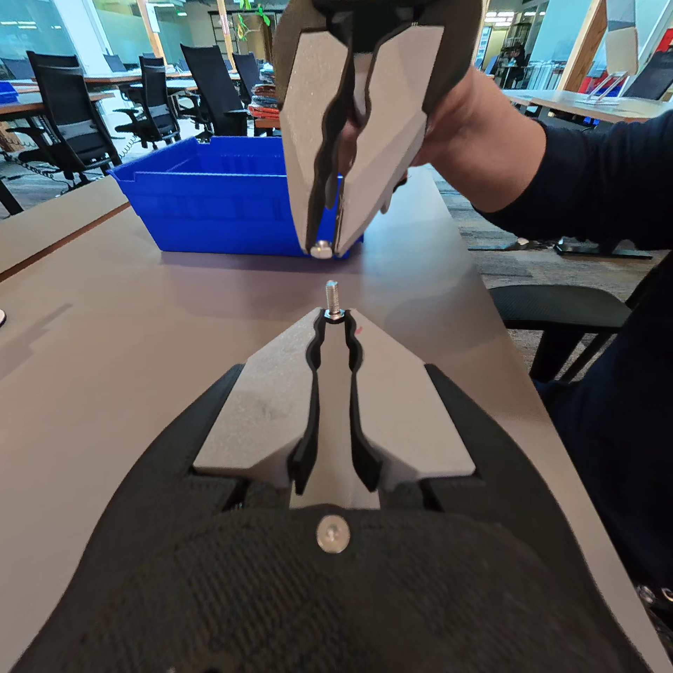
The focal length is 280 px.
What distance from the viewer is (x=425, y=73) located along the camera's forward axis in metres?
0.12

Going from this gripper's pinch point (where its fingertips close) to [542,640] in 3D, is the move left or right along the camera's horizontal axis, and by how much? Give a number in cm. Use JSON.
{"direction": "right", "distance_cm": 2.9}

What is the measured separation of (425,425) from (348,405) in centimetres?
14.7

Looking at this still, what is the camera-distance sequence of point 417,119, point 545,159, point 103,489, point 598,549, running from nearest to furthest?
point 417,119
point 598,549
point 103,489
point 545,159

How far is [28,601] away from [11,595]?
11 mm

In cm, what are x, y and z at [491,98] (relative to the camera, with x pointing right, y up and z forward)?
(11.5, 17.7, 21.0)

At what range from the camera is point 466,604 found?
42 millimetres

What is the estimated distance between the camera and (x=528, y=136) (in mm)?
239

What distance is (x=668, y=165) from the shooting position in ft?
0.79

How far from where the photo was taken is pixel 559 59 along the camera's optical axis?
13.624 feet

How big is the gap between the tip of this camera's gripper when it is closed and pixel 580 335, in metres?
0.46

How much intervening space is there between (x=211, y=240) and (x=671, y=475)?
500mm

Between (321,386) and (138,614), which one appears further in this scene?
(321,386)

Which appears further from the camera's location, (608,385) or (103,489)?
(608,385)

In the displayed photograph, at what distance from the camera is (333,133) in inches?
5.16

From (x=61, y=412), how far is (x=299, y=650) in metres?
0.27

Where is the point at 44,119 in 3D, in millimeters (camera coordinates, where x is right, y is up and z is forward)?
(-2346, 1747, 2268)

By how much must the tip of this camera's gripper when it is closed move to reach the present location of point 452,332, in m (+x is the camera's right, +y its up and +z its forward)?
(0.114, -0.011, 0.123)

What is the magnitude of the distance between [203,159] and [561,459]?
614 millimetres

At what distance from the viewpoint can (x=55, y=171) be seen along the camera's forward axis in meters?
2.51

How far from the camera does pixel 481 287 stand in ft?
1.08

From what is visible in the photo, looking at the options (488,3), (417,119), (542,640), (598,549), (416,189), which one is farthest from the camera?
(488,3)

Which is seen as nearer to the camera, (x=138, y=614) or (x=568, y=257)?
(x=138, y=614)

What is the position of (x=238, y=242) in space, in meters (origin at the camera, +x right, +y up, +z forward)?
(-0.129, 0.124, 0.373)

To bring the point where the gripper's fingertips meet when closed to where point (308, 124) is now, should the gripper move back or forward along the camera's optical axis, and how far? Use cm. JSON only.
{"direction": "back", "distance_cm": 3.1}

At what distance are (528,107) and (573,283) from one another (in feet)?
6.14

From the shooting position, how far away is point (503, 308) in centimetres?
39.8
